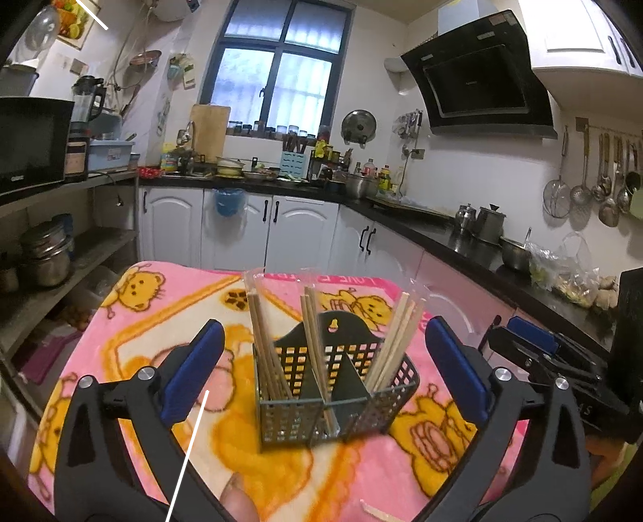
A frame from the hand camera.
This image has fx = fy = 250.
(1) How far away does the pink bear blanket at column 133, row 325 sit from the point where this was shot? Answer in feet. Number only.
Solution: 1.2
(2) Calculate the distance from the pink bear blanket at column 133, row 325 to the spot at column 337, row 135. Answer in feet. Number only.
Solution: 6.4
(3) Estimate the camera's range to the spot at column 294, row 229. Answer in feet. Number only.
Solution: 4.9
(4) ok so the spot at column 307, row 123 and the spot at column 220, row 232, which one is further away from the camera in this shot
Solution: spot at column 307, row 123
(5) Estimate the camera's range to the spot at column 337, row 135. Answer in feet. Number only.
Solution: 6.1
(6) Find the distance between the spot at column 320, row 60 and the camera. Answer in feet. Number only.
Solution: 5.6
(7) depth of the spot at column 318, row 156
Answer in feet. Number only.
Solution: 5.9
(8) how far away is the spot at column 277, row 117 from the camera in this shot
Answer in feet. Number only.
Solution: 5.9
